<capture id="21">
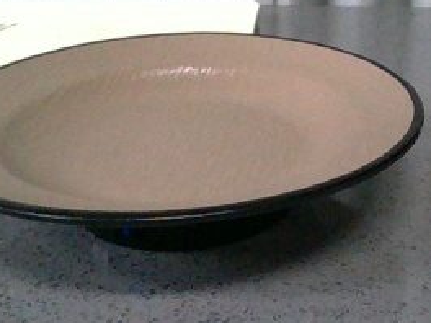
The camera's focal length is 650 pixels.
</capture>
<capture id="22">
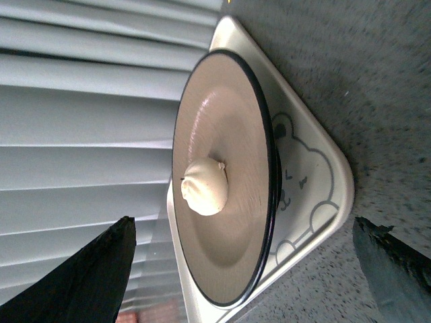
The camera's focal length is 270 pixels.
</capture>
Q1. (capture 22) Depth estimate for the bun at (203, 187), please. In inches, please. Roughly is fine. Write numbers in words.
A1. nine inches

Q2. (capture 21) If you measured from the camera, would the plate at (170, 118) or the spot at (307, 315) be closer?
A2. the spot at (307, 315)

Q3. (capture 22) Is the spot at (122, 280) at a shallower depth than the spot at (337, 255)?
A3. yes

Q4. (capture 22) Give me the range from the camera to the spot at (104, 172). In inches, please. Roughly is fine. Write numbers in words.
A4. twenty-one inches

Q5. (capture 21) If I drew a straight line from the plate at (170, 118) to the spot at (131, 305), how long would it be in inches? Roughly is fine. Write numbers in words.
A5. six inches

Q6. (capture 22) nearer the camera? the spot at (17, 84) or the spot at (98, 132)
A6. the spot at (17, 84)

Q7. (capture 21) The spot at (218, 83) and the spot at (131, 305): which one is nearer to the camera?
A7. the spot at (131, 305)

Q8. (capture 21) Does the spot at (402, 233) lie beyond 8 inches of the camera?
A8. yes

